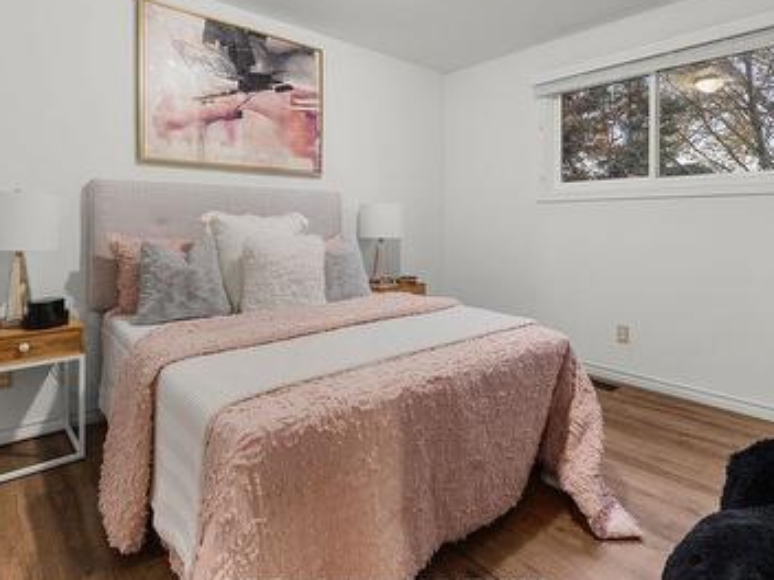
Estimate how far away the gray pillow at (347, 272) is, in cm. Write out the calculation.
Edge pixels: (341, 235), (341, 300)
Actual size: about 36.7 cm
Size in pixels = 300 - 235 = 65 px
Focal length: about 470 px
Depth = focal length * actual size / size in pixels = 470 * 36.7 / 65 = 265.4 cm
